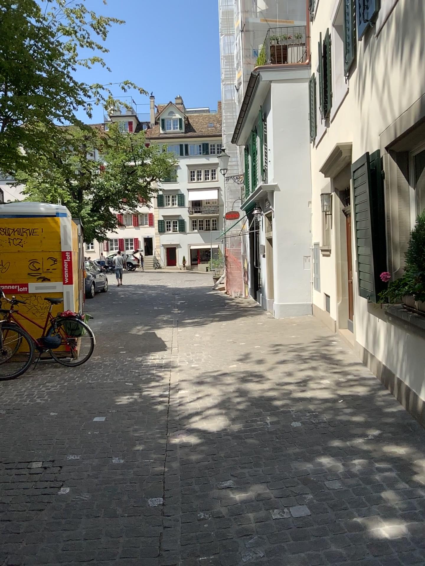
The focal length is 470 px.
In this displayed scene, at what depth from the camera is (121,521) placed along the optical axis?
275cm

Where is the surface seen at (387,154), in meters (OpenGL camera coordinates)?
(1.66, 1.21, -4.52)

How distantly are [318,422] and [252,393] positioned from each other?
107 centimetres

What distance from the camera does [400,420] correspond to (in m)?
3.88

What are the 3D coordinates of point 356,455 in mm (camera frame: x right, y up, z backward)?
(1009, -1230, -3336)

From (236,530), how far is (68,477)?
1.34 metres

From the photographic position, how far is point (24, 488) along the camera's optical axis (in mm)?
3137

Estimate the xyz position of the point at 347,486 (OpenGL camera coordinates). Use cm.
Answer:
(83, -127, -293)

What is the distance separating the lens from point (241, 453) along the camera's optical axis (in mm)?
3547

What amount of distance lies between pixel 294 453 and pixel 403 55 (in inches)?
127

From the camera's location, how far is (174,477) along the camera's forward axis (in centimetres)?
325

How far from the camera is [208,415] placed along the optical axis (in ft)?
14.5

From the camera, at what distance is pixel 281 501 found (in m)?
2.82

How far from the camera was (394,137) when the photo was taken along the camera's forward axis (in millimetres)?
4066

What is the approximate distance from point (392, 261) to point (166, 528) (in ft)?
10.7

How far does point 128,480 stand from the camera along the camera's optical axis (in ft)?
10.7

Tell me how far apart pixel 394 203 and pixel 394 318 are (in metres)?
1.16
